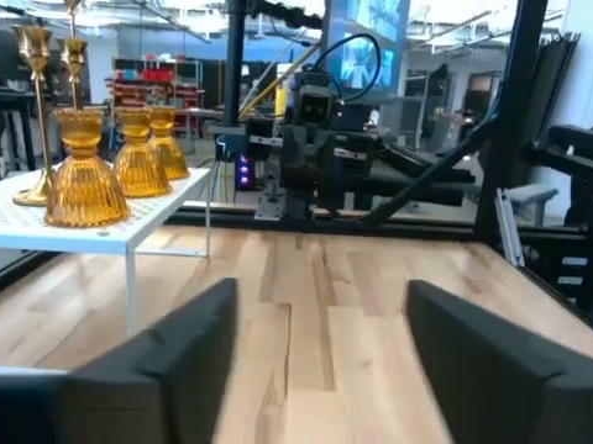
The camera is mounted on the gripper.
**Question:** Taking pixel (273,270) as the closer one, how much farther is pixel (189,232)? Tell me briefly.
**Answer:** 9.2 cm, approximately.

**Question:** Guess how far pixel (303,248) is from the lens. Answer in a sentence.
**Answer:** I'd estimate 51.7 cm.

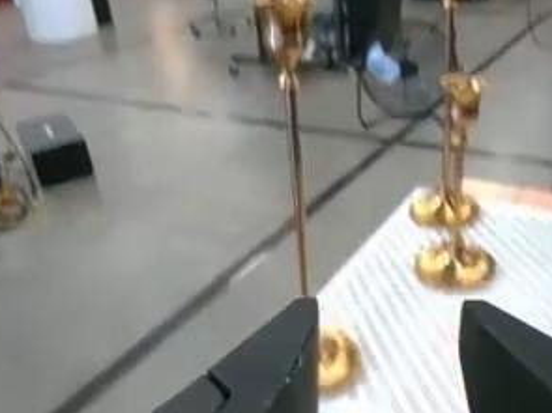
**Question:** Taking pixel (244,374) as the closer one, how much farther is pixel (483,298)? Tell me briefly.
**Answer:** 37.8 cm, approximately.

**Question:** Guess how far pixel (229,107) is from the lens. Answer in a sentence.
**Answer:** I'd estimate 388.8 cm.

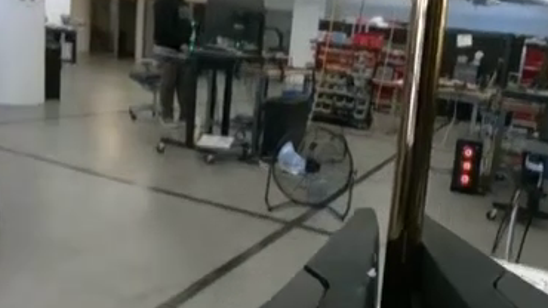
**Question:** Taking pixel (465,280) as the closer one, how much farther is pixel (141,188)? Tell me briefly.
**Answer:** 325.2 cm, approximately.

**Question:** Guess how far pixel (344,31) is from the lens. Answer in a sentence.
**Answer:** I'd estimate 525.0 cm.

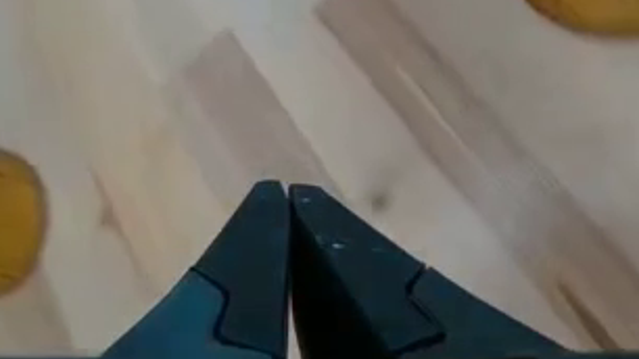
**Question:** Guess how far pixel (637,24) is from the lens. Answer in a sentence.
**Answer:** I'd estimate 21.1 cm.

